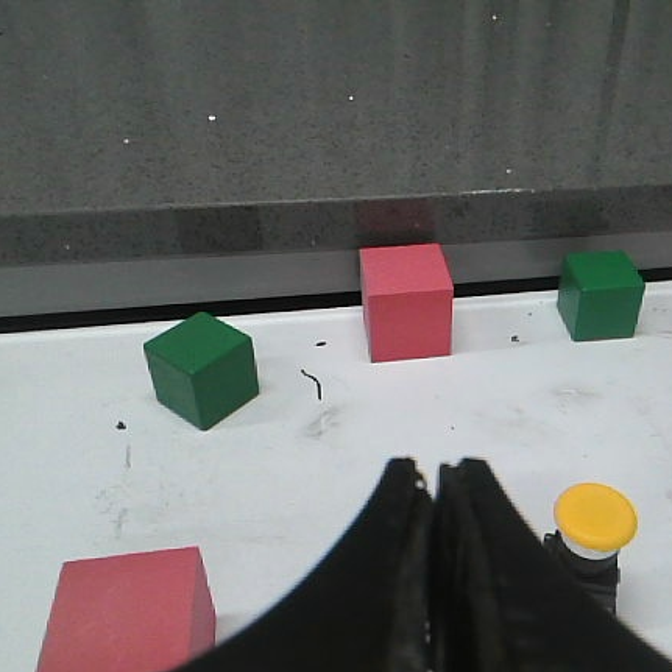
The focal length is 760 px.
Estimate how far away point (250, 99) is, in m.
0.682
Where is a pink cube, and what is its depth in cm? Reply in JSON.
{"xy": [407, 292], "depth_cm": 51.5}
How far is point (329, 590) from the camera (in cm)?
7.9
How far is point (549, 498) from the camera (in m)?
0.458
